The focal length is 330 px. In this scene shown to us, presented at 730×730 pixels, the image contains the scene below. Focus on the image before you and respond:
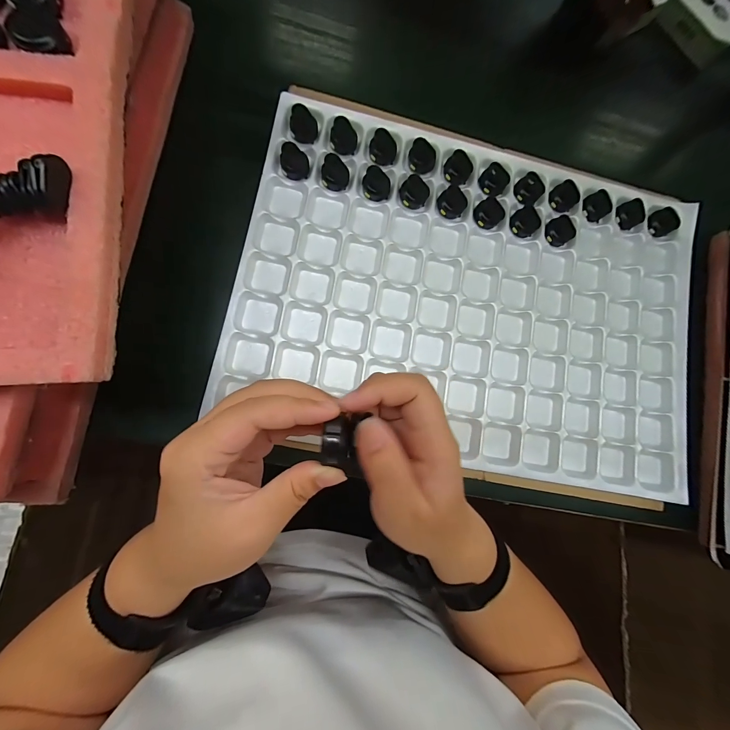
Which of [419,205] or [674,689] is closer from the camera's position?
[419,205]

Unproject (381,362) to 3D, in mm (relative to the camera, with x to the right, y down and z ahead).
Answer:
(17, -3, 336)

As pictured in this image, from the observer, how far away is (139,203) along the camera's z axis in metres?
0.317

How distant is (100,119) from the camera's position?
19.9 centimetres

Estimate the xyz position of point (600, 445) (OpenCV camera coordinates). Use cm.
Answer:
(25.4, 8.7, 35.5)

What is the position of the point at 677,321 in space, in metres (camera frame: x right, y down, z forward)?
(0.368, -0.051, 0.387)

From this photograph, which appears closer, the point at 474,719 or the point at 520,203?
the point at 474,719

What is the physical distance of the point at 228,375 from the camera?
31.0cm

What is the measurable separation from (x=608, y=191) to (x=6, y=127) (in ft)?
1.806

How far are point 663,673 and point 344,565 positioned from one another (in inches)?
33.72

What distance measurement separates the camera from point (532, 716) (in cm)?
22.2

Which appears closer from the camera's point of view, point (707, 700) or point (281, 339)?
point (281, 339)

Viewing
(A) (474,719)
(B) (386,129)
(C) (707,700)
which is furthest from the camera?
(C) (707,700)

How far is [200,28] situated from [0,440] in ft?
1.421

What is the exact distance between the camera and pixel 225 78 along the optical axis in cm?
36.9

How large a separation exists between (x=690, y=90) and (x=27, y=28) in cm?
109.4

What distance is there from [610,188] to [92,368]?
1.778ft

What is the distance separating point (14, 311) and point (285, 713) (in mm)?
276

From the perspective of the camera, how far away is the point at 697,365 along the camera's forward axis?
40.8cm

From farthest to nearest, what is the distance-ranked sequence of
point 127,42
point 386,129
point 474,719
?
point 386,129, point 127,42, point 474,719

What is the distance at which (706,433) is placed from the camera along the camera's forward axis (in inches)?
14.96

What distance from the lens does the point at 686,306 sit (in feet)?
1.255

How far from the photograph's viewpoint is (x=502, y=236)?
0.371 meters
